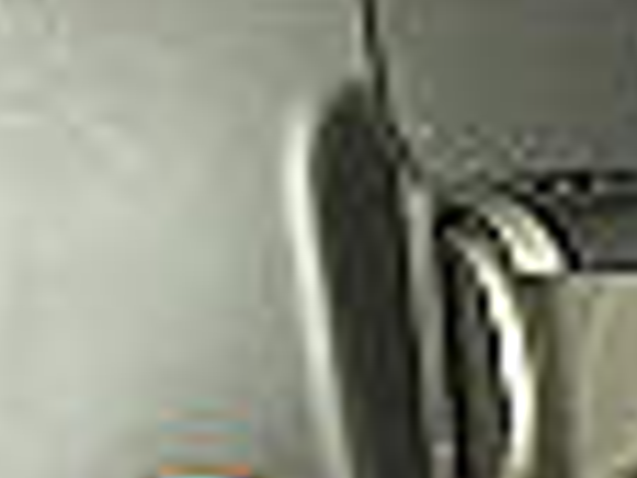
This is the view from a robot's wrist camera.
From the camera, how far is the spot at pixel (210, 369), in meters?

It's roughly 0.400 meters from the lens.

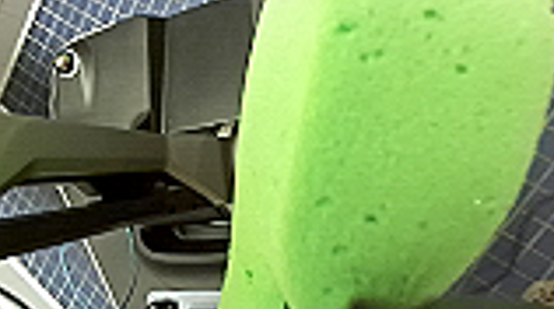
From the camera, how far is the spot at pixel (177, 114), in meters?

It's roughly 0.518 meters from the lens.

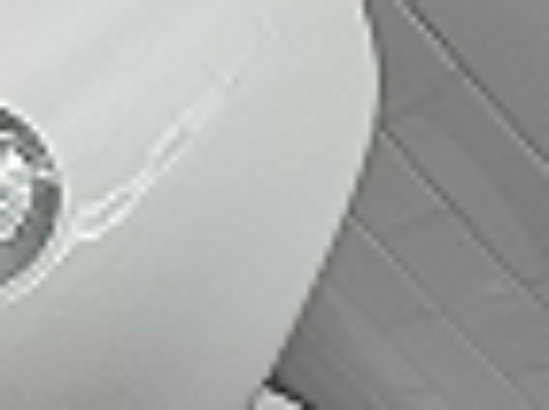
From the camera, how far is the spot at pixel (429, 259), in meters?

It's roughly 0.526 meters from the lens.

